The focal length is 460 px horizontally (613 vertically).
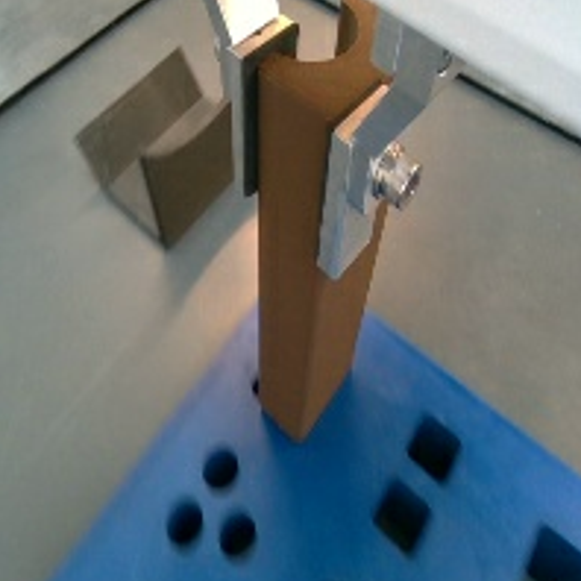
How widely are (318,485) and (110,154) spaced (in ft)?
0.920

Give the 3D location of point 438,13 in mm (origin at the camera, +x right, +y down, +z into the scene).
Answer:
(24, -34, 76)

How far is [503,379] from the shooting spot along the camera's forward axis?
1.018 ft

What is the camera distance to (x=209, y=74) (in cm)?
46.4

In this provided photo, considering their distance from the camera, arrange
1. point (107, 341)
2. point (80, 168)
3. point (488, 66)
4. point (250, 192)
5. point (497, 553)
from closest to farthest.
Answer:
point (488, 66) < point (250, 192) < point (497, 553) < point (107, 341) < point (80, 168)

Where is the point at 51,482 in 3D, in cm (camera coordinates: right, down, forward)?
(-15.0, 9.1, 27.9)

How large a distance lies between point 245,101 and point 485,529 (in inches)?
7.31

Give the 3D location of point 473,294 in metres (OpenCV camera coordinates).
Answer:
(0.134, 0.002, 0.341)

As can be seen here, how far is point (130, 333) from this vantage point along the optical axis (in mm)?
328

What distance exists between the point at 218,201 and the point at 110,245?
0.092m

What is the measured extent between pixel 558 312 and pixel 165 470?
0.280m

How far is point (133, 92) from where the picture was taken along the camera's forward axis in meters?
0.396

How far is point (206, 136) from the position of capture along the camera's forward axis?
346mm

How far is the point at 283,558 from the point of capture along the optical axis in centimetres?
21.4

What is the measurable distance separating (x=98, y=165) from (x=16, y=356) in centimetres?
13.5

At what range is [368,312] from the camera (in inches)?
10.86

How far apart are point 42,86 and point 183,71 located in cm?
16.2

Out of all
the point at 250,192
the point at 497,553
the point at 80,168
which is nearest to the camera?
the point at 250,192

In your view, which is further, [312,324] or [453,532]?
[453,532]

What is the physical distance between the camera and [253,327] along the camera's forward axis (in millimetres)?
273

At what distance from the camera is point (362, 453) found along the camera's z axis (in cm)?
23.7

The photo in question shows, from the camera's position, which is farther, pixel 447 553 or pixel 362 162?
pixel 447 553

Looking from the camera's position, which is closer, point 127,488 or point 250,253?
point 127,488
